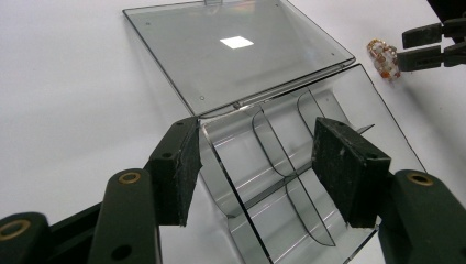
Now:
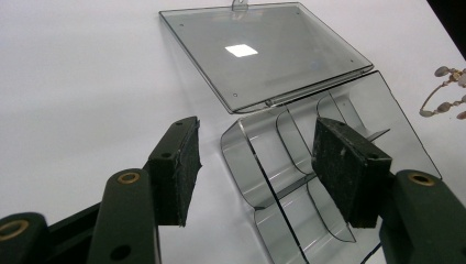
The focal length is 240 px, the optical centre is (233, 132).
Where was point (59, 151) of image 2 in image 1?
[11, 166]
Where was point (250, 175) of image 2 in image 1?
[218, 183]
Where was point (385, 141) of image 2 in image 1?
[370, 136]
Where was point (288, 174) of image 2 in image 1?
[266, 176]
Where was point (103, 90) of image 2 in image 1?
[61, 98]
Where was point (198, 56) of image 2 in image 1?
[167, 56]
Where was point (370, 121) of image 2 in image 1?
[355, 116]
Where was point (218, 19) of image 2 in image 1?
[189, 15]
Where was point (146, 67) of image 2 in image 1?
[109, 71]
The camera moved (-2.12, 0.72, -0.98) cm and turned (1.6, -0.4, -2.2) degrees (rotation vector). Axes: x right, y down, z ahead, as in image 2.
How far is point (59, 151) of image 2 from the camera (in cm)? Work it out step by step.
Same point in image 1: (11, 166)
Lens distortion: small
Without the rotation = (11, 166) rotated by (-1.6, 0.4, 2.2) degrees = (12, 164)
Shift in x = 12 - 59 = -47 px
Pixels from centre = 12 - 233 = -221 px
Depth = (focal length · move right - pixels from centre · move ahead) / shift = (240 · (-2.12) - (-221) · (-0.98)) / (-47) = (-508.8 - 216.58) / (-47) = -725.38 / (-47) = 15.4 cm
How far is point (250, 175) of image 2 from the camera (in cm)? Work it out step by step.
Same point in image 1: (218, 183)
Lens distortion: small
Without the rotation = (218, 183) rotated by (-1.6, 0.4, 2.2) degrees = (218, 189)
Shift in x = 218 - 250 = -32 px
Pixels from centre = 218 - 233 = -15 px
Depth = (focal length · move right - pixels from centre · move ahead) / shift = (240 · (-2.12) - (-15) · (-0.98)) / (-32) = (-508.8 - 14.7) / (-32) = -523.5 / (-32) = 16.4 cm
